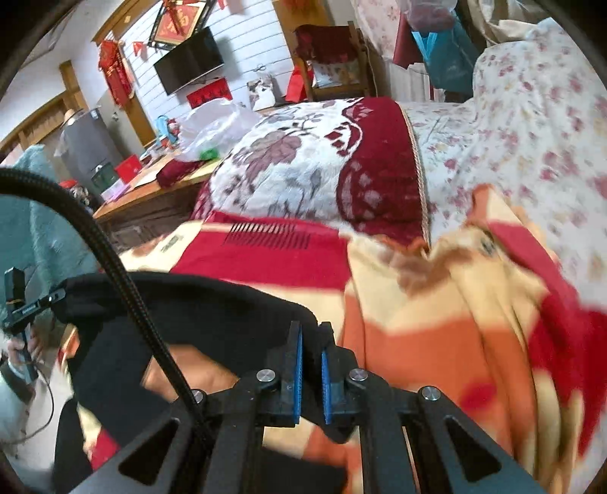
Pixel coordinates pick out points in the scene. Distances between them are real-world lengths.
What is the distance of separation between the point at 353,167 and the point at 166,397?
0.431 m

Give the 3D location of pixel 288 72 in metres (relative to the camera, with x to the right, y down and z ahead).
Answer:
(-0.130, -1.531, 1.336)

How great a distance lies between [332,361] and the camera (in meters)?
0.086

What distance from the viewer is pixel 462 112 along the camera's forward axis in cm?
38.4

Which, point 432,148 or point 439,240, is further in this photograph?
point 432,148

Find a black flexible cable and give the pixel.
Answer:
(125, 288)

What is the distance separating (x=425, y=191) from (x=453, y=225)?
72 mm

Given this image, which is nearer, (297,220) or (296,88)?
(297,220)

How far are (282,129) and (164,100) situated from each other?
2260mm

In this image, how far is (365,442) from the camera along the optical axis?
4.9cm

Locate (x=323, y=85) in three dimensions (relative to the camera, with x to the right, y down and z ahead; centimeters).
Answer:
(10.7, -105.9, 103.3)

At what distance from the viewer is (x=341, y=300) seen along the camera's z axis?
0.274 meters

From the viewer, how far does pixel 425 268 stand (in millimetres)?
282

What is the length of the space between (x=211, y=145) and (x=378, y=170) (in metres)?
0.612

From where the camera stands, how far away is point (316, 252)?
1.116 ft

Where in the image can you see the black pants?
(213, 315)

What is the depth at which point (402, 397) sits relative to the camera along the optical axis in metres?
0.068

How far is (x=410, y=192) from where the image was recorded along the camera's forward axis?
0.328m

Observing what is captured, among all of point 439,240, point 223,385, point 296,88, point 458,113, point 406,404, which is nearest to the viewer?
point 406,404
